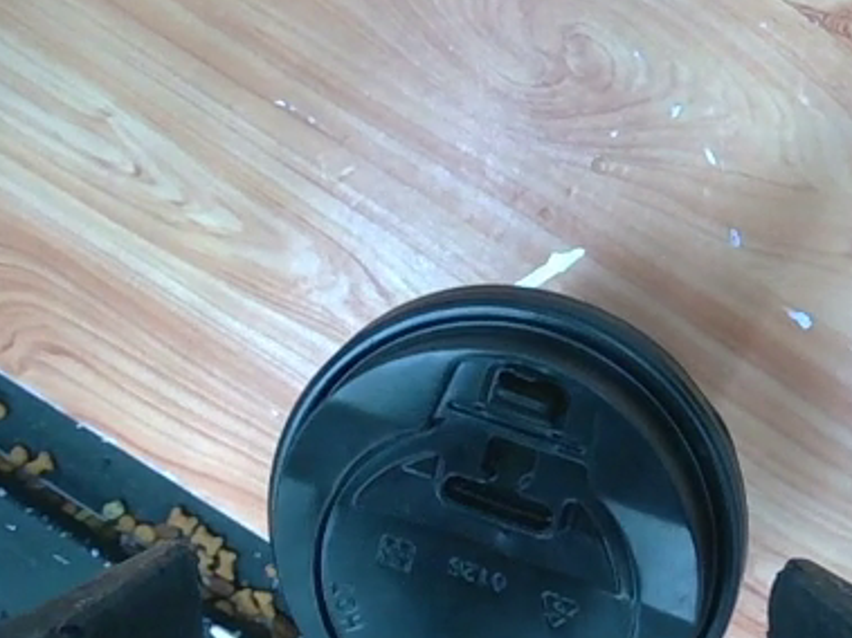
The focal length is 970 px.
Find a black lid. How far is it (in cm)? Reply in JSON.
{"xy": [513, 522], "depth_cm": 16.2}
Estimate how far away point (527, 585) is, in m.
0.165
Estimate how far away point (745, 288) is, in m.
0.247
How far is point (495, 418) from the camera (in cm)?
15.8
